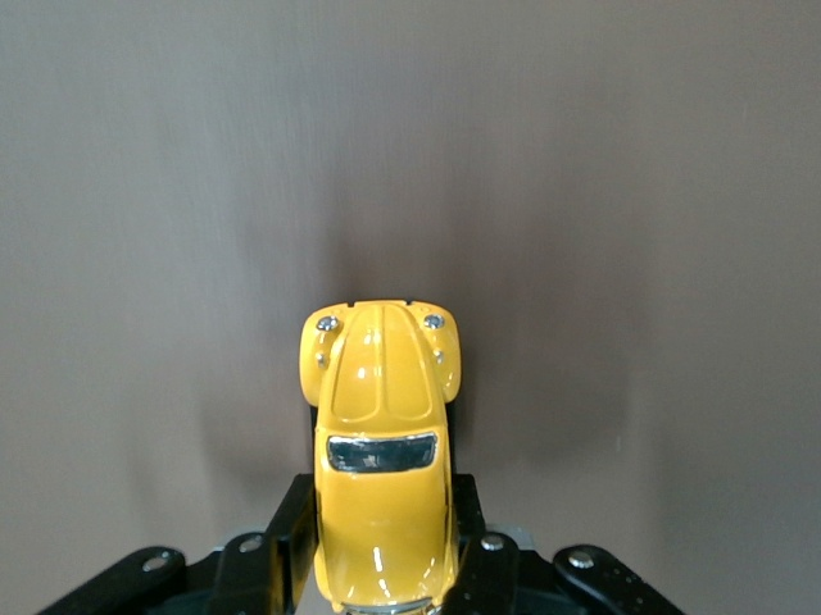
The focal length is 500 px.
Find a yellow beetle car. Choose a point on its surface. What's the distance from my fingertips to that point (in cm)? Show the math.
Where the fingertips would meet: pixel (383, 500), depth ≈ 16.4 cm
Yellow beetle car: pixel (380, 364), depth ≈ 13.4 cm
Ahead = object depth − fingertip depth = 13.4 − 16.4 = -3.0 cm
Right of the fingertips ≈ 0.1 cm
Down from the fingertips ≈ -4.8 cm
Total distance = √(ahead² + right² + down²) = √((-3.0)² + 0.1² + (-4.8)²) = 5.7 cm
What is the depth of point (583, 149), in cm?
15.6
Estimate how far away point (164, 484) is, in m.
0.16
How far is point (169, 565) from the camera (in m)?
0.11
